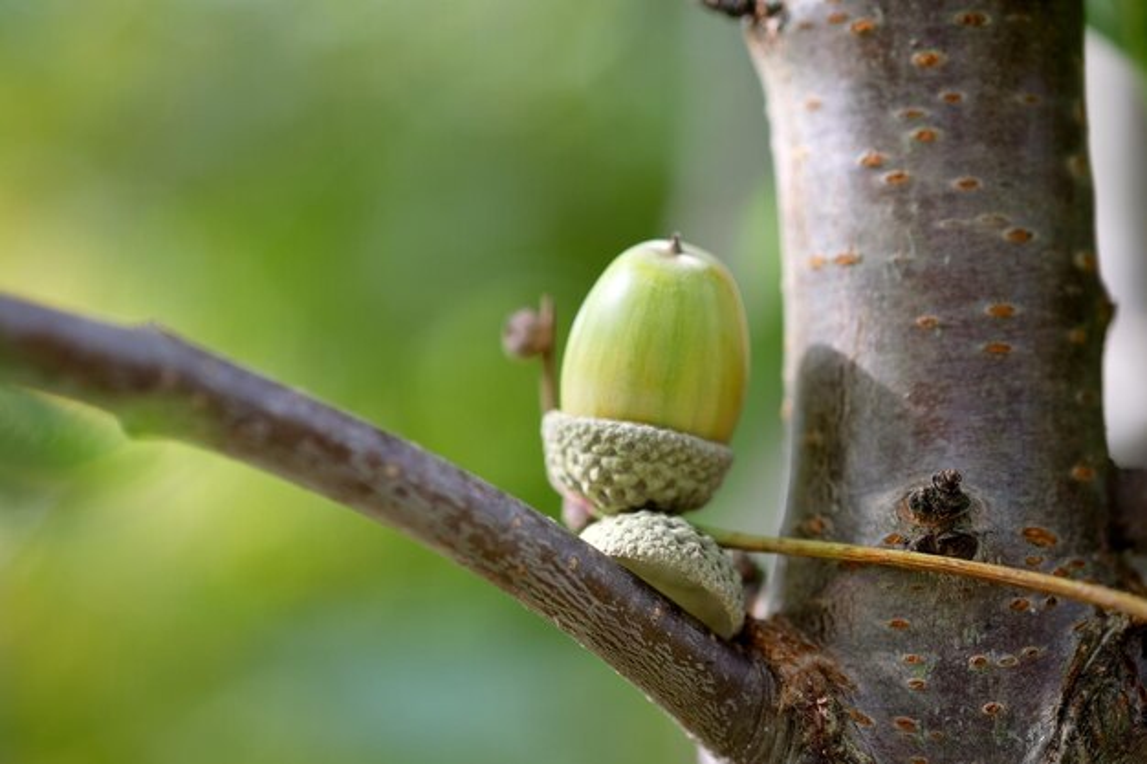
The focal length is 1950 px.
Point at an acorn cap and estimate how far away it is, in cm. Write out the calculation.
Location: (631, 464)
Endpoints: (545, 449), (722, 479)
Apparent size = √((722 - 545)² + (479 - 449)²) = 180 px
Real size ≈ 1.6 cm
Distance from the camera = focal length · real size / apparent size = 1950 · 1.6 / 180 = 17.3 cm
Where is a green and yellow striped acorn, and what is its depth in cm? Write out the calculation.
Location: (649, 383)
Endpoints: (616, 512), (686, 244)
Apparent size = √((686 - 616)² + (512 - 244)²) = 277 px
Real size ≈ 2.5 cm
Distance from the camera = focal length · real size / apparent size = 1950 · 2.5 / 277 = 17.6 cm
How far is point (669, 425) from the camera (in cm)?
17.8
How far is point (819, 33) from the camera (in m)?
0.190
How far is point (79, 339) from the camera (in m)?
0.131
